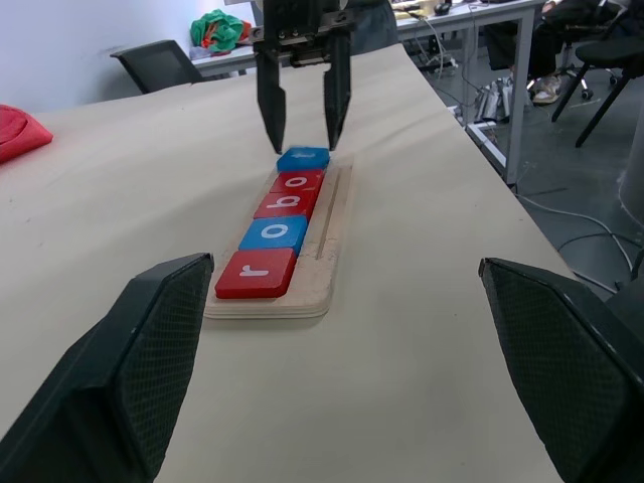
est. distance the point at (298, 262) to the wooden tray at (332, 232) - 2.7 centimeters.
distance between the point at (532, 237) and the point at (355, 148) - 16.5 centimeters.
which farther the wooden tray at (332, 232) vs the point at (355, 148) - The point at (355, 148).
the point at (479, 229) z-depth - 19.9 centimeters.
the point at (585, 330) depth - 6.5 centimeters.
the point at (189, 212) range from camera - 27.1 centimeters.
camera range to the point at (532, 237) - 18.6 centimeters.
